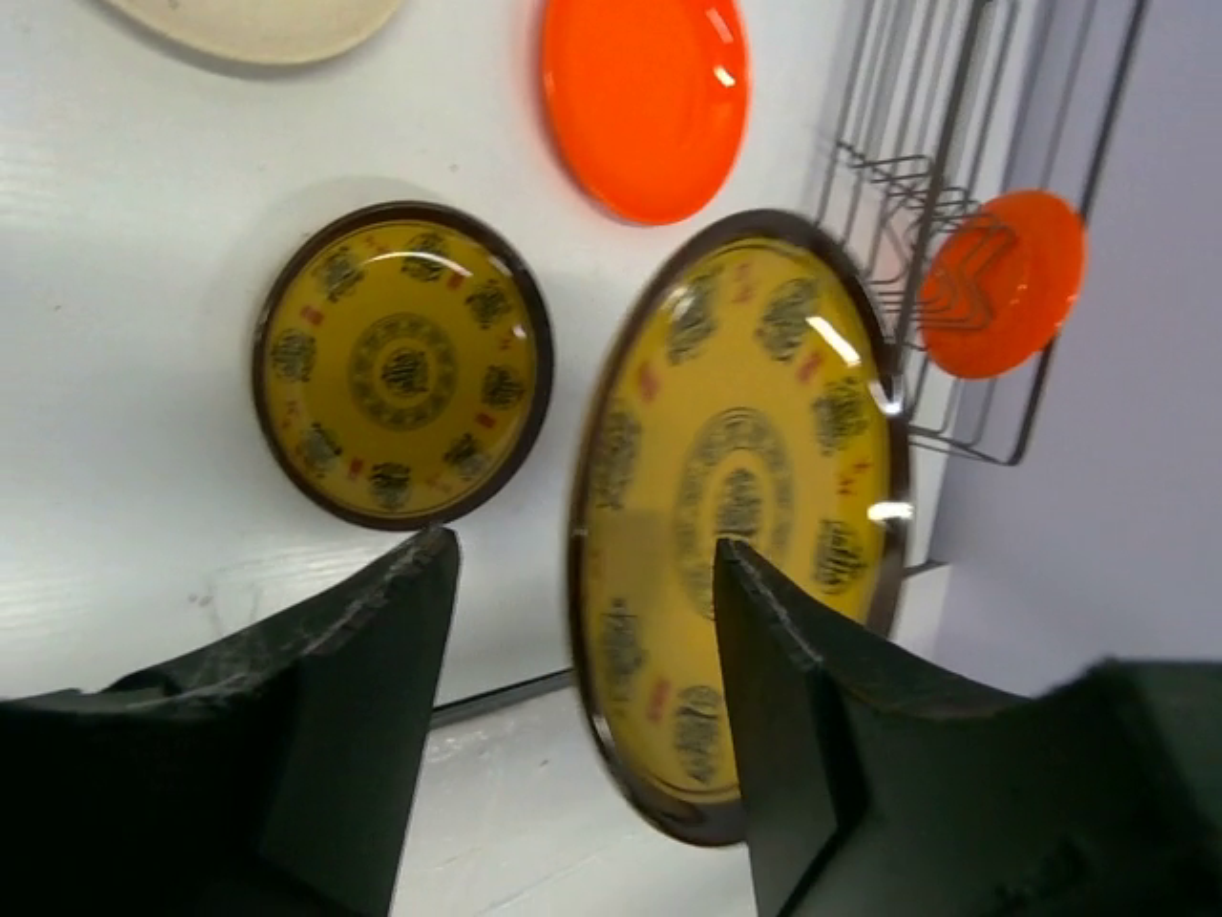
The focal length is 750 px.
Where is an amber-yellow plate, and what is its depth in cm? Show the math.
Location: (405, 333)
Edges: (403, 203), (403, 528)
Size in pixels = 528 - 203 = 325 px
Real size ~ 14.6 cm
Distance = focal length * real size / size in pixels = 750 * 14.6 / 325 = 33.7 cm
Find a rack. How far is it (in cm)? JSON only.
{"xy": [927, 67], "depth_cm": 59.1}
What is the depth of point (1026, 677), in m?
0.780
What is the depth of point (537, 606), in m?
0.442
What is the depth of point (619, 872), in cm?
55.6
